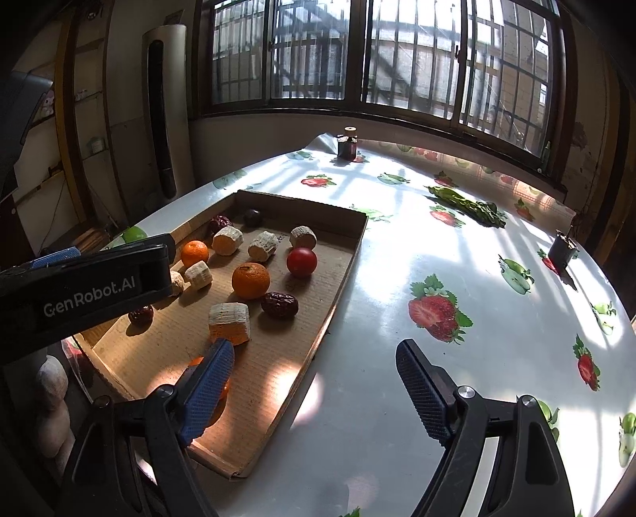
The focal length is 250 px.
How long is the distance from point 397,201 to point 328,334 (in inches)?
12.99

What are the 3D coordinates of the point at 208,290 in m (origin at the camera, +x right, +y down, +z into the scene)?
(-0.106, 0.016, 0.228)

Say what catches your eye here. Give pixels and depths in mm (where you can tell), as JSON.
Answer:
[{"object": "table", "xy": [477, 358], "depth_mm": 180}, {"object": "red tomato", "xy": [302, 261], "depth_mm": 236}, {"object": "small dark pot", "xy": [563, 251]}, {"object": "shallow cardboard tray", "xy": [346, 275]}, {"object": "small dark jar", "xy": [348, 145], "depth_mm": 626}]

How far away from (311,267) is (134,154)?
77.68 inches

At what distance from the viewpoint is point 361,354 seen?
0.188m

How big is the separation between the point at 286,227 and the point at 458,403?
0.963ft

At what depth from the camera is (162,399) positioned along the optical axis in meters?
0.064

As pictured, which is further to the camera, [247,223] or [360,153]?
[360,153]

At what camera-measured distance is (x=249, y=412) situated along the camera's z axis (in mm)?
144

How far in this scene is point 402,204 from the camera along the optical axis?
0.420m

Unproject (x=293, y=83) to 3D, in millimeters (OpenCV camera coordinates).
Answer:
(-138, -1285, 1266)

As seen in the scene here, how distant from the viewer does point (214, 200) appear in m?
0.387

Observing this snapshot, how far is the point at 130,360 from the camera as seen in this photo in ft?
0.520

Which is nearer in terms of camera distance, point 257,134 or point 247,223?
point 247,223

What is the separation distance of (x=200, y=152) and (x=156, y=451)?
2176mm

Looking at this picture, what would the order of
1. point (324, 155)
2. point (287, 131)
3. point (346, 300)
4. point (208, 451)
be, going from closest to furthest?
point (208, 451)
point (346, 300)
point (324, 155)
point (287, 131)

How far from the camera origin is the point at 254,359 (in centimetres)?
17.7

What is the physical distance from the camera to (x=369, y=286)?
0.249 meters
